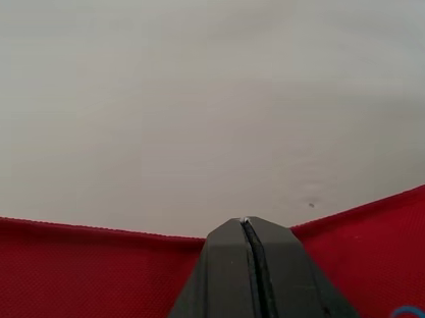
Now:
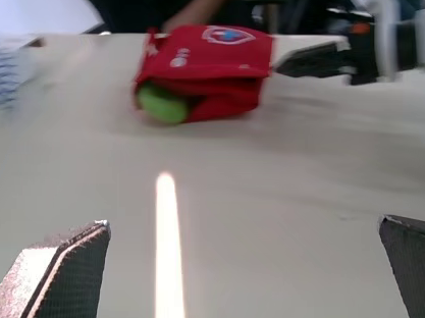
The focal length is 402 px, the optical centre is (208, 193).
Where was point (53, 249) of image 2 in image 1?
on the gripper
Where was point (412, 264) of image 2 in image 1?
on the gripper
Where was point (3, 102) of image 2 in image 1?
out of view
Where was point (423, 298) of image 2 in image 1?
on the gripper
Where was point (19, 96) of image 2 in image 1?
out of view
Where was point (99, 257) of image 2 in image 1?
on the gripper
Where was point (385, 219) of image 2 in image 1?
on the gripper
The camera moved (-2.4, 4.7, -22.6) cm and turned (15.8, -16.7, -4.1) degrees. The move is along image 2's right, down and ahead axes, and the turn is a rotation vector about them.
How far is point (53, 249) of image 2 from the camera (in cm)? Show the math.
In image 1: it moves with the camera, so can't triangulate
Depth ≈ 7.6 cm
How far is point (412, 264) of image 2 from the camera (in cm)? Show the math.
In image 1: it moves with the camera, so can't triangulate
Depth ≈ 8.8 cm
